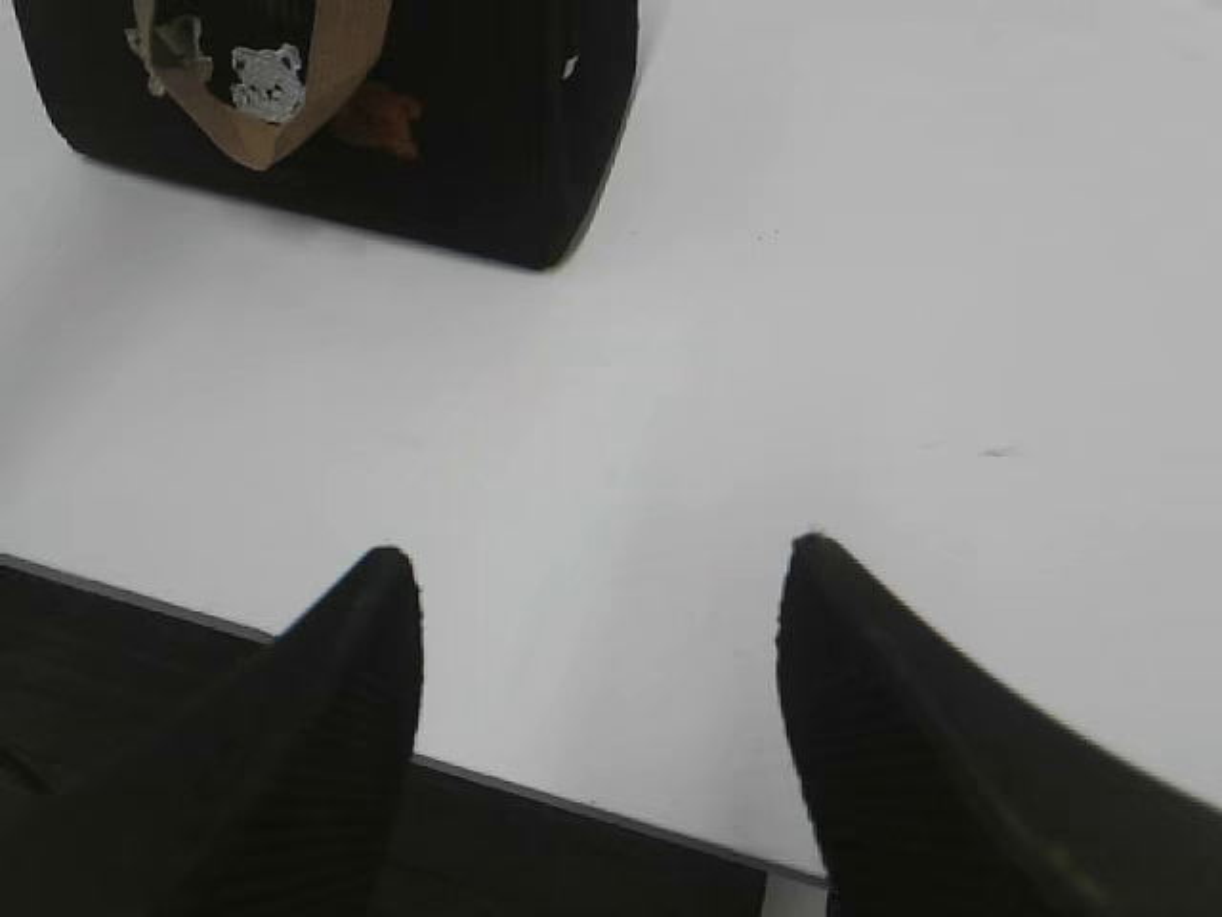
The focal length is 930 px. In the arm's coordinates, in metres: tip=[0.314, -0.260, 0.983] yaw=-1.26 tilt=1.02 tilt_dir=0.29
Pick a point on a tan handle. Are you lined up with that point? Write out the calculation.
Tan handle: at (350, 27)
Spot straight below the gripper: (574, 880)
Gap right in the image ≈ -0.086 m
Gap up in the image ≈ 0.275 m
Image right, in the arm's axes = (cos(yaw), sin(yaw)) = (cos(-1.26), sin(-1.26)) = (0.306, -0.952)
Image up, in the arm's axes = (-sin(yaw), cos(yaw)) = (0.952, 0.306)
Move = gap right × image right + gap up × image up = -0.086 × (0.306, -0.952) + 0.275 × (0.952, 0.306) = (0.235, 0.166) m
New position = tip + move = (0.314, -0.260) + (0.235, 0.166) = (0.549, -0.094) m
Length of the move = √(0.235² + 0.166²) = 0.288 m
Lined up (within 0.02 m)? 0.288 ≥ 0.02, so no
